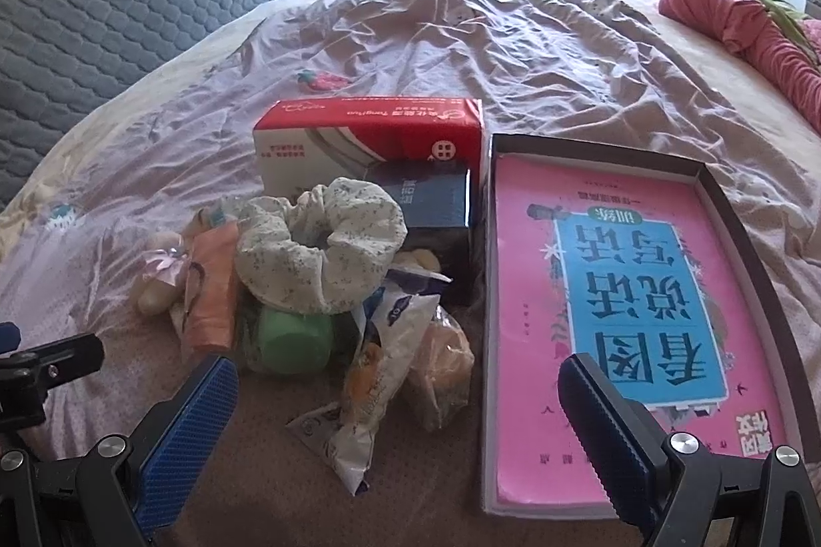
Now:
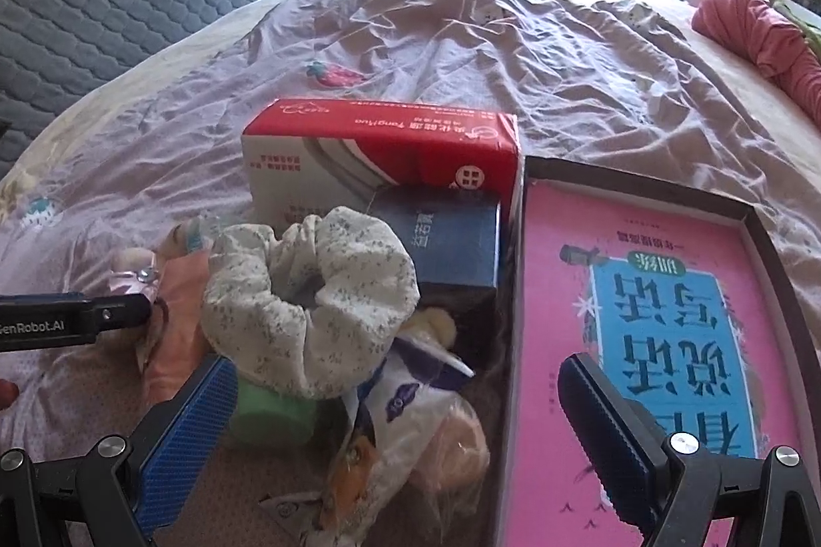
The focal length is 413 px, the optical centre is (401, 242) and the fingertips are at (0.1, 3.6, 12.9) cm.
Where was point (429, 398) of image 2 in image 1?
[419, 302]
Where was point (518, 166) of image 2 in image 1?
[483, 139]
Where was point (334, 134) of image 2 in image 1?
[330, 124]
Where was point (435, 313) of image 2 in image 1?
[421, 252]
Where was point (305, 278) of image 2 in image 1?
[317, 233]
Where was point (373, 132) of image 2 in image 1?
[363, 120]
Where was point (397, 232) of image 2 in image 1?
[387, 191]
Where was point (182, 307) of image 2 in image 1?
[215, 265]
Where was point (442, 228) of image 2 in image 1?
[423, 189]
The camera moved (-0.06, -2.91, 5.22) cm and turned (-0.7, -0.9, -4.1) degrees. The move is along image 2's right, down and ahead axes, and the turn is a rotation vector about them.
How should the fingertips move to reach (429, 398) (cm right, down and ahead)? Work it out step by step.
Match in image 1: (419, 302)
Lens distortion: small
Without the rotation = (419, 302) rotated by (0.7, 0.9, 4.1) degrees = (421, 298)
Shift in y = 298 - 398 = -100 px
Pixels from centre = 298 - 242 = 56 px
Depth = (focal length * move down - pixels from centre * move ahead) / shift = (413 * (-2.91) - 56 * 5.22) / (-100) = (-1201.83 - 292.32) / (-100) = -1494.15 / (-100) = 14.9 cm
Right of the camera ≈ 1.1 cm
Down from the camera ≈ 5.9 cm
Offset = (right, down, depth) - fingertips = (1.1, 5.9, 14.9) - (0.1, 3.6, 12.9) = (1.0, 2.3, 2.0) cm
Between the fingers? no
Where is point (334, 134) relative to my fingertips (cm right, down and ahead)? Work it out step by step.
Match in image 1: (330, 124)
Lens distortion: too large to triangulate
Depth ≈ 24.3 cm
Right of the camera ≈ -4.1 cm
Down from the camera ≈ -6.5 cm
Offset = (right, down, depth) - fingertips = (-4.1, -6.5, 24.3) - (0.1, 3.6, 12.9) = (-4.2, -10.1, 11.4) cm
Between the fingers? no
